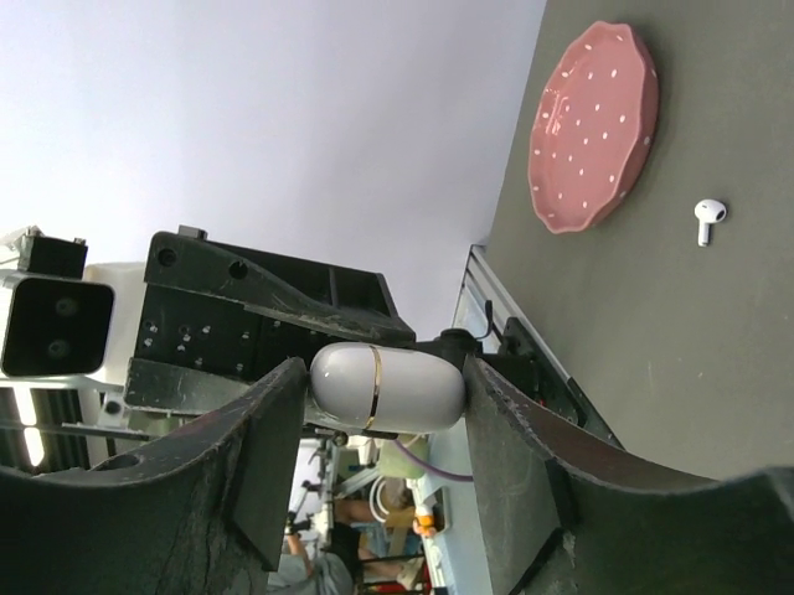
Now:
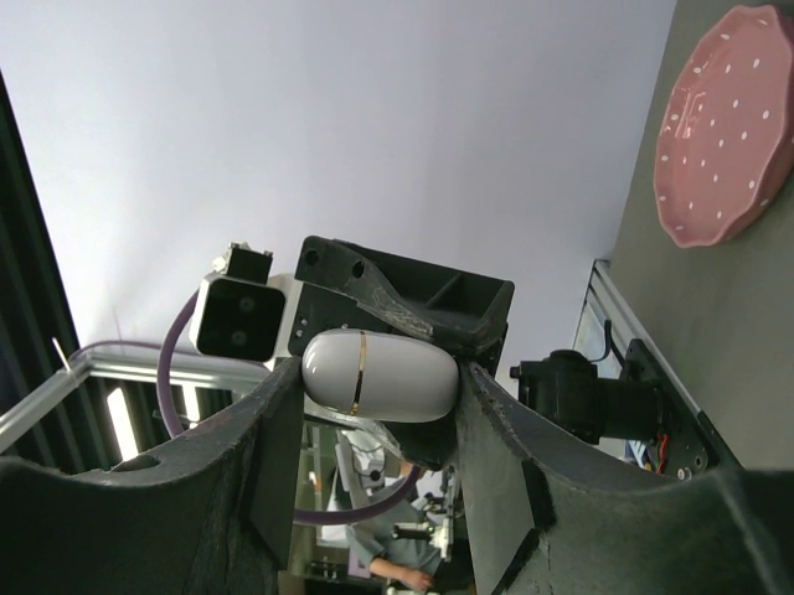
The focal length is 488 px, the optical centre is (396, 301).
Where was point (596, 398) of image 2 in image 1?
hidden
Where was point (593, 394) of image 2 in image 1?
hidden
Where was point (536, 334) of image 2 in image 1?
[418, 316]
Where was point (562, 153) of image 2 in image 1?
[443, 142]
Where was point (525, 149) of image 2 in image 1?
[409, 136]
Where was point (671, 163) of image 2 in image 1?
[543, 156]
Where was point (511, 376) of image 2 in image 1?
hidden
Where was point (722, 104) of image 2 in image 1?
[586, 107]
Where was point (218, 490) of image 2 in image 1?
on the gripper
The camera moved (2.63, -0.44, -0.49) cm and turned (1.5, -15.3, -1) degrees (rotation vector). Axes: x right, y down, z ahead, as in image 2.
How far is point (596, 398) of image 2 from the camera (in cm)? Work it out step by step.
In image 1: hidden, so can't triangulate
Depth by eye ~ 48.5 cm
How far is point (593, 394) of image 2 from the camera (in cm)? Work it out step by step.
In image 1: hidden, so can't triangulate
Depth by eye ~ 48.0 cm
